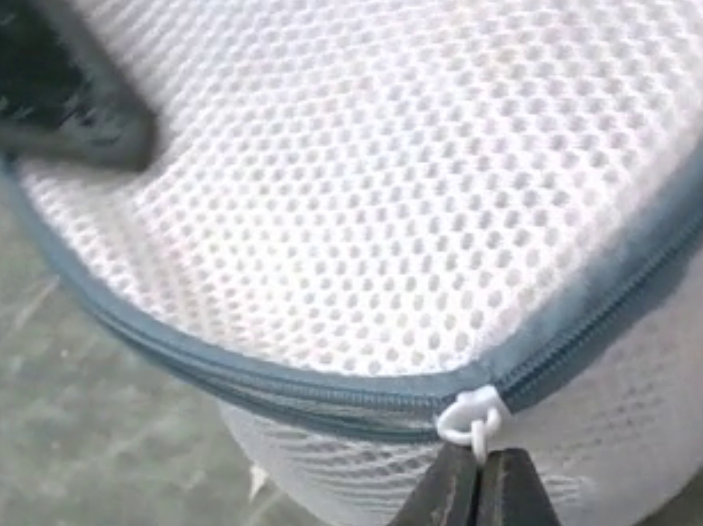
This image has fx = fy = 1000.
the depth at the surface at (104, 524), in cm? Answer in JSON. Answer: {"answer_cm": 41.3}
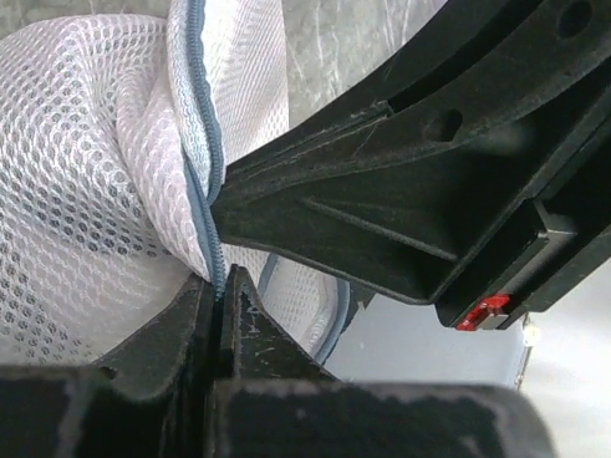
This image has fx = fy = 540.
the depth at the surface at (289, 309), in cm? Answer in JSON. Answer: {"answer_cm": 20.1}
